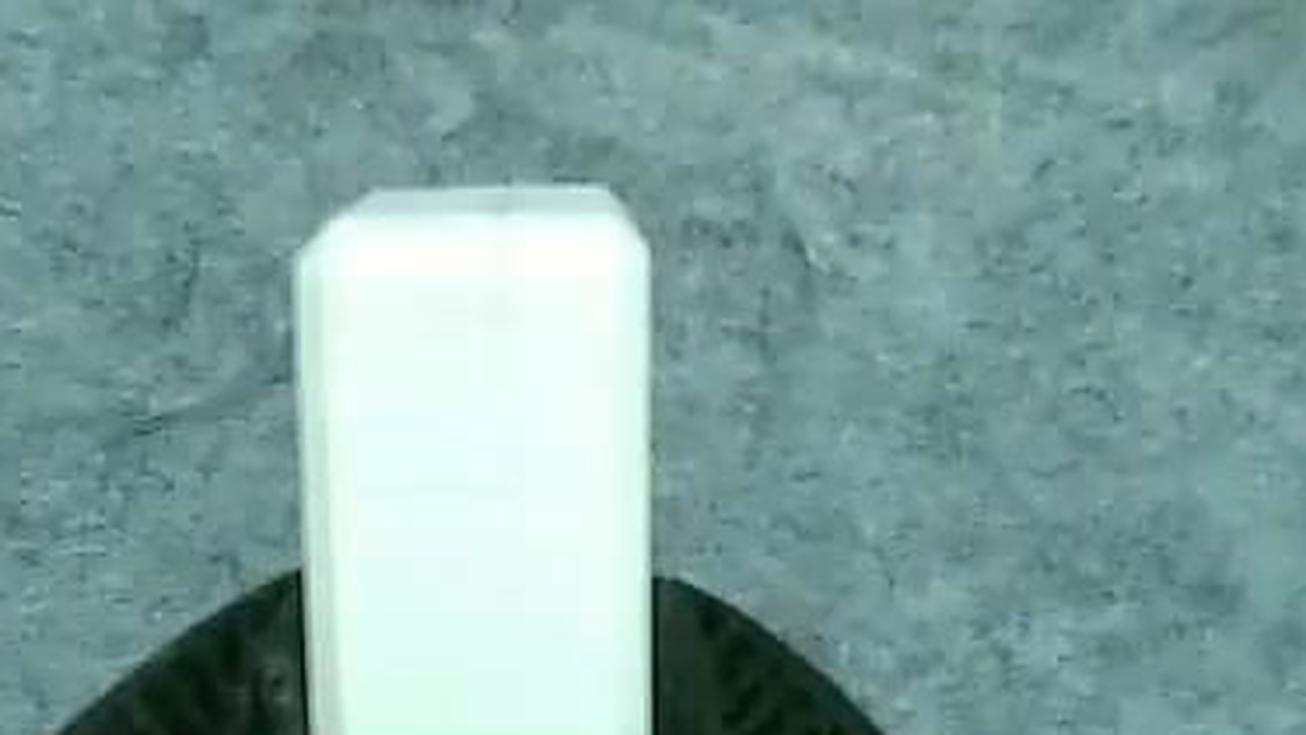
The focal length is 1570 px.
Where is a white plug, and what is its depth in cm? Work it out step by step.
Position in the image: (474, 323)
Opposite edges: (306, 605), (649, 605)
Apparent size = 649 - 306 = 343 px
True size ≈ 2.4 cm
Depth = focal length × true size / apparent size = 1570 × 2.4 / 343 = 11.0 cm
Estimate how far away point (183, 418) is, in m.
0.182
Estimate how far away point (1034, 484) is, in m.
0.184
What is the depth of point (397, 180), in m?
0.172
